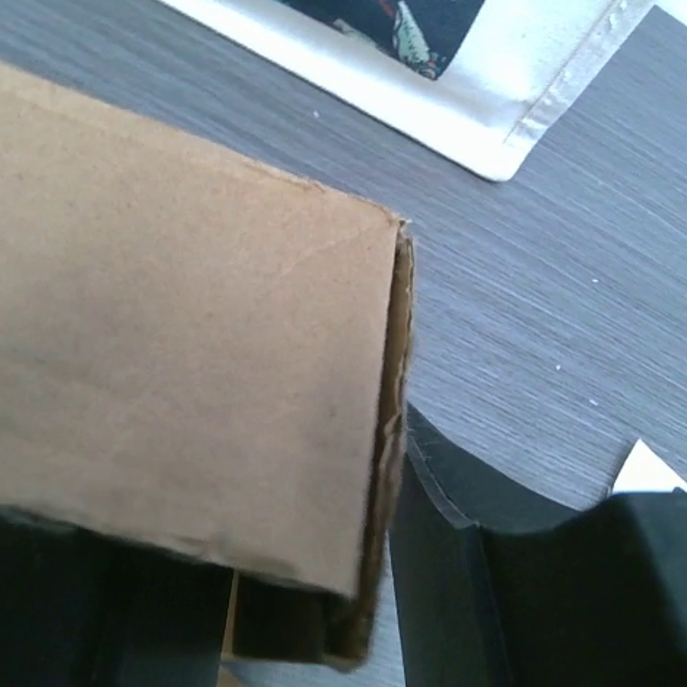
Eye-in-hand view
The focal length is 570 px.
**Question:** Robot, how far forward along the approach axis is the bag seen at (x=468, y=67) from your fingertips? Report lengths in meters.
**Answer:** Estimated 0.156 meters.

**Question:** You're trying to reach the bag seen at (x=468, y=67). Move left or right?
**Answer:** Should be right.

